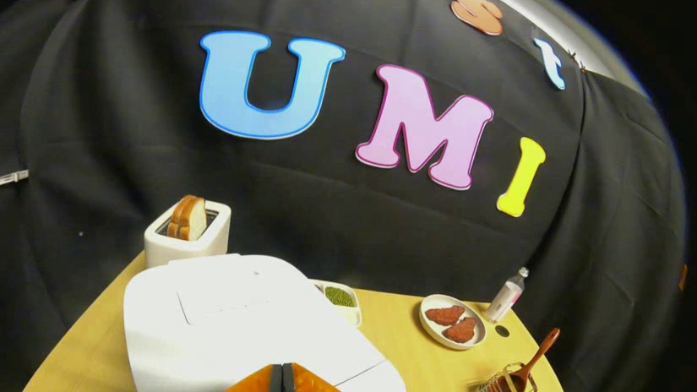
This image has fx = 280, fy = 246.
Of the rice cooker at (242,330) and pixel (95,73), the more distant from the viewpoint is pixel (95,73).
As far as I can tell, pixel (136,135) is 0.486 m from the camera.
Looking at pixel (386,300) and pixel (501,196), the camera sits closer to pixel (386,300).
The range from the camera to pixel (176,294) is 0.220 m.
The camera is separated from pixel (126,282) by 0.409 m.
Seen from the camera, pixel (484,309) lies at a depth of 0.717 m.
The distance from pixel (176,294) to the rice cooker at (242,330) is 0.089 m.
